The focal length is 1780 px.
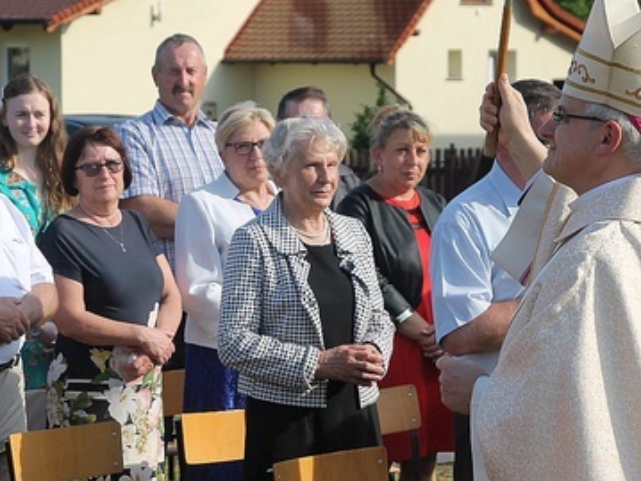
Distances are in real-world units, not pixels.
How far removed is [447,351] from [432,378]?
189 centimetres

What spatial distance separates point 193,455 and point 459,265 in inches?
53.1

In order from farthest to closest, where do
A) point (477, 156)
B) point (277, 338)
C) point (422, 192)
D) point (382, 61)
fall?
point (382, 61) → point (477, 156) → point (422, 192) → point (277, 338)

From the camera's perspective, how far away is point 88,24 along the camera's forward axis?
2908cm

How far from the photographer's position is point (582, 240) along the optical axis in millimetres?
3739

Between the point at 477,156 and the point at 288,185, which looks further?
the point at 477,156

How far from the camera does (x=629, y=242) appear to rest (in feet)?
12.2

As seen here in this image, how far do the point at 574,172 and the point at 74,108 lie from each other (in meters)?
25.5

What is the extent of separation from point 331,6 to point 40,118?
23.9 meters

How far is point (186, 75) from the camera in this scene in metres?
8.23

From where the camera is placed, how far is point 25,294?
5.94m

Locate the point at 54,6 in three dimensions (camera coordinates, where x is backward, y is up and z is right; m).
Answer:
(-28.71, 3.79, -4.31)

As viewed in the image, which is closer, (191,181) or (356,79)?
(191,181)

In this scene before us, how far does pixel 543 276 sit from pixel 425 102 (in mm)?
28345

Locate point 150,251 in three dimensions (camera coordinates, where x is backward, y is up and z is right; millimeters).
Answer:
(-6889, -42, -657)

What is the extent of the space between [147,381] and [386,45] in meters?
24.0

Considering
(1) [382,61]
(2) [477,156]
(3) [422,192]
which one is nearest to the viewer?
(3) [422,192]

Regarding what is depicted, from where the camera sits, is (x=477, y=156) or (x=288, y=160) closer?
(x=288, y=160)

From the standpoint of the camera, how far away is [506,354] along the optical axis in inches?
148

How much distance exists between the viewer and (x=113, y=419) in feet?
21.5

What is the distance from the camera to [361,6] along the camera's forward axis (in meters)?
31.2

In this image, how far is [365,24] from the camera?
31.0 meters

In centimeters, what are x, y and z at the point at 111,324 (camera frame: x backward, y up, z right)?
(-650, -31, -76)
